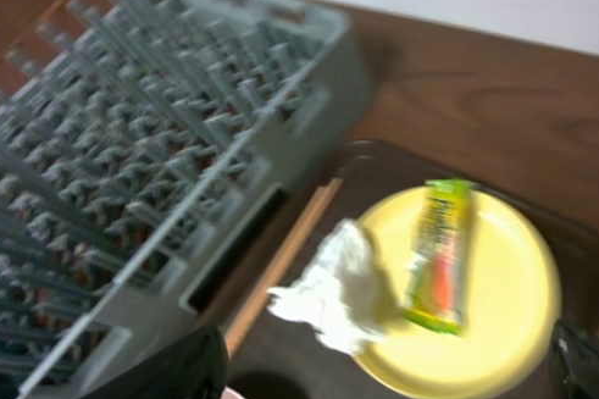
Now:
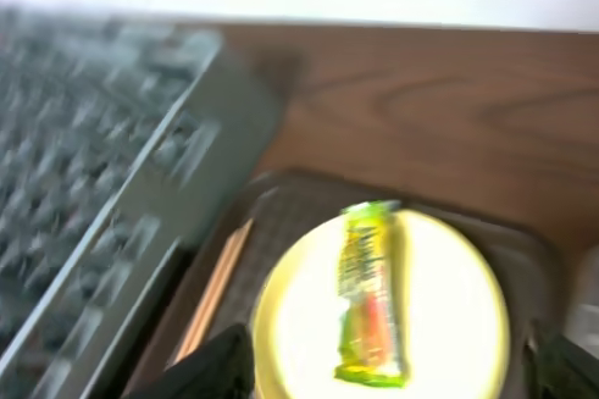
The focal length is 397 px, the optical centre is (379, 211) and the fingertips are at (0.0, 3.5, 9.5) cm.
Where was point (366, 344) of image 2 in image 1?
[432, 295]
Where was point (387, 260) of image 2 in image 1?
[461, 231]
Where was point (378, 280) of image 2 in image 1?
[451, 246]
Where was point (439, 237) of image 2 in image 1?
[510, 219]
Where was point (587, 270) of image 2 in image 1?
out of view
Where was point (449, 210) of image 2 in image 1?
[519, 199]
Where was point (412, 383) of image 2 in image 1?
[468, 334]
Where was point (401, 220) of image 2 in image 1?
[478, 200]
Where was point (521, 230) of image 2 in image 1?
[580, 226]
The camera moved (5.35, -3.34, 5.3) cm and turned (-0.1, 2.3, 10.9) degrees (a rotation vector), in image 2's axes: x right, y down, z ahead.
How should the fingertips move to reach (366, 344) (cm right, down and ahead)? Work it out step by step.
In image 1: (432, 295)
Lens distortion: small
Without the rotation = (432, 295) rotated by (0.1, -2.3, -10.9) degrees = (431, 284)
Disparity in x = 431 - 366 = 65 px
Pixels from centre = 431 - 379 = 52 px
Depth = (focal length * move right - pixels from centre * move ahead) / disparity = (397 * 5.35 - 52 * 5.3) / 65 = (2123.95 - 275.6) / 65 = 1848.35 / 65 = 28.4 cm
Right of the camera = (x - centre x) * depth / focal length = (366 - 379) * 28.4 / 397 = -0.9 cm
Down from the camera = (y - centre y) * depth / focal length = (344 - 211) * 28.4 / 397 = 9.5 cm
From the fingertips = (right, down, depth) - fingertips = (-0.9, 9.5, 28.4) - (0.0, 3.5, 9.5) = (-0.9, 6.0, 18.9) cm
Between the fingers? no
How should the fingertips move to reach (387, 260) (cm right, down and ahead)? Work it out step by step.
In image 1: (461, 231)
Lens distortion: small
Without the rotation = (461, 231) rotated by (0.1, -2.3, -10.9) degrees = (447, 216)
Disparity in x = 447 - 387 = 60 px
Pixels from centre = 447 - 379 = 68 px
Depth = (focal length * move right - pixels from centre * move ahead) / disparity = (397 * 5.35 - 68 * 5.3) / 60 = (2123.95 - 360.4) / 60 = 1763.55 / 60 = 29.4 cm
Right of the camera = (x - centre x) * depth / focal length = (387 - 379) * 29.4 / 397 = 0.6 cm
Down from the camera = (y - centre y) * depth / focal length = (260 - 211) * 29.4 / 397 = 3.6 cm
From the fingertips = (right, down, depth) - fingertips = (0.6, 3.6, 29.4) - (0.0, 3.5, 9.5) = (0.6, 0.1, 19.9) cm
Between the fingers? no
